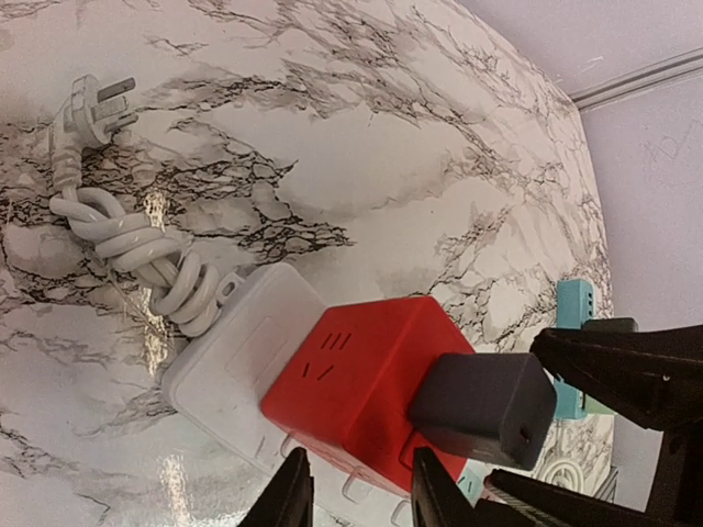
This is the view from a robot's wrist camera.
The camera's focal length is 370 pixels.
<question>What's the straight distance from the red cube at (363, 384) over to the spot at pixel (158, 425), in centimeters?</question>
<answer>10.3 cm</answer>
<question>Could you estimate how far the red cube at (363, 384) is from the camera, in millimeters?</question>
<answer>108 mm</answer>
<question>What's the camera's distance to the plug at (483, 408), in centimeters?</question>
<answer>8.9 cm</answer>
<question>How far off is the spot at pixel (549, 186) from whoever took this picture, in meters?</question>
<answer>0.415 m</answer>
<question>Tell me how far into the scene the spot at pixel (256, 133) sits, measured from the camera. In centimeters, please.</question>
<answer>18.9 cm</answer>
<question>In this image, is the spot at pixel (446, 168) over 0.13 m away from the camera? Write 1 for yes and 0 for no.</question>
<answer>1</answer>
